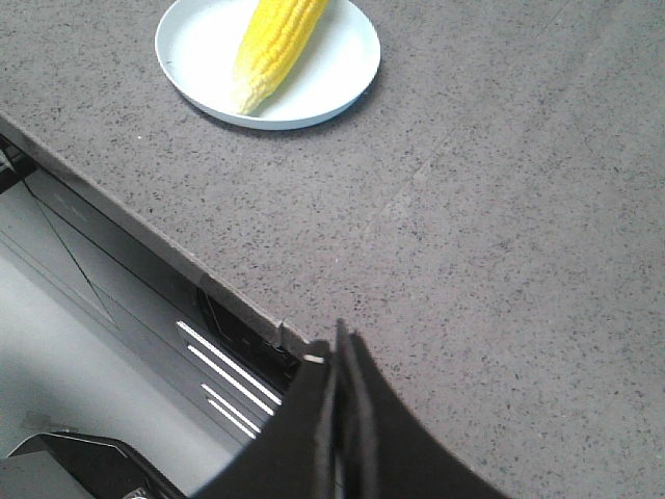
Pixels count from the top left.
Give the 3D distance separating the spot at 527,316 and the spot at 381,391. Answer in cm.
27.7 cm
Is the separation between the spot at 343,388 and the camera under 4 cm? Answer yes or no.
no
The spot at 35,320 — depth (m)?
1.132 m
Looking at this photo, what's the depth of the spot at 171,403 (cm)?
106.7 cm
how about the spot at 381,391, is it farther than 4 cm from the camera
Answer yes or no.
yes
